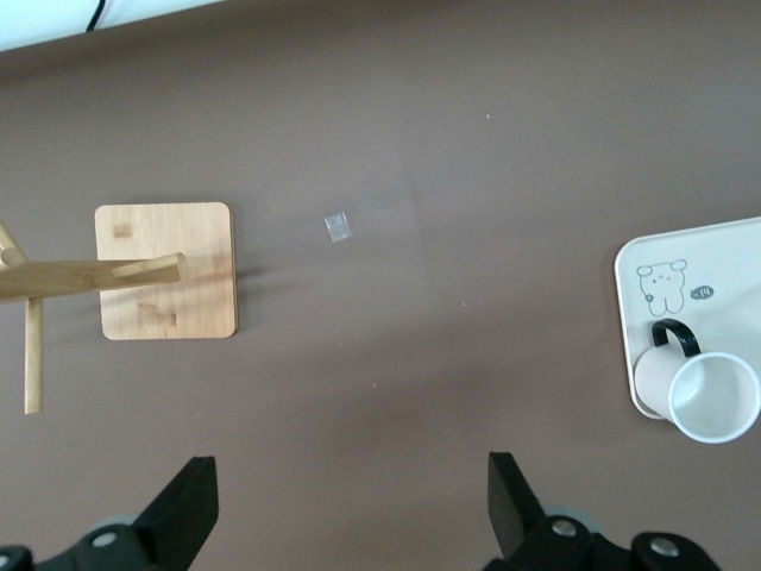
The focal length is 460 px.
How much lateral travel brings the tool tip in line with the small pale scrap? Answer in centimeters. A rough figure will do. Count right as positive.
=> -5
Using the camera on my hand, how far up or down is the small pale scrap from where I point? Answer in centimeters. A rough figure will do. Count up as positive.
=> 11
